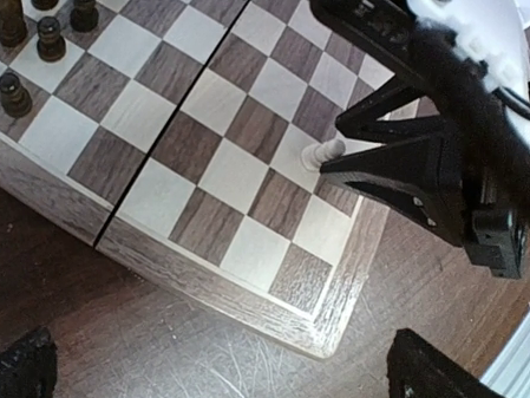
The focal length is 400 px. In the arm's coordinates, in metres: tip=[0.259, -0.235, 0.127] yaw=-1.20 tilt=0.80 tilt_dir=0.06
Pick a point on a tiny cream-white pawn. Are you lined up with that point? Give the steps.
Tiny cream-white pawn: at (315, 156)
Spot straight below the gripper: (158, 316)
Offset right in the image ≈ 0.079 m
Offset up in the image ≈ 0.088 m
Image right, in the arm's axes = (cos(yaw), sin(yaw)) = (cos(-1.20), sin(-1.20)) = (0.362, -0.932)
Image up, in the arm's axes = (-sin(yaw), cos(yaw)) = (0.932, 0.362)
Move = offset right × image right + offset up × image up = 0.079 × (0.362, -0.932) + 0.088 × (0.932, 0.362) = (0.111, -0.042) m
New position = tip + move = (0.259, -0.235) + (0.111, -0.042) = (0.370, -0.277) m
Length of the move = √(0.111² + (-0.042)²) = 0.119 m
Lined up (within 0.02 m)? 0.119 ≥ 0.02, so no
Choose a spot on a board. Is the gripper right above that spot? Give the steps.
Board: at (157, 145)
Spot straight below the gripper: (158, 316)
Offset right in the image ≈ -0.008 m
Offset up in the image ≈ 0.086 m
Image right, in the arm's axes = (cos(yaw), sin(yaw)) = (cos(-1.20), sin(-1.20)) = (0.362, -0.932)
Image up, in the arm's axes = (-sin(yaw), cos(yaw)) = (0.932, 0.362)
Move = offset right × image right + offset up × image up = -0.008 × (0.362, -0.932) + 0.086 × (0.932, 0.362) = (0.077, 0.039) m
New position = tip + move = (0.259, -0.235) + (0.077, 0.039) = (0.336, -0.196) m
Length of the move = √(0.077² + 0.039²) = 0.086 m
Lined up (within 0.02 m)? 0.086 ≥ 0.02, so no
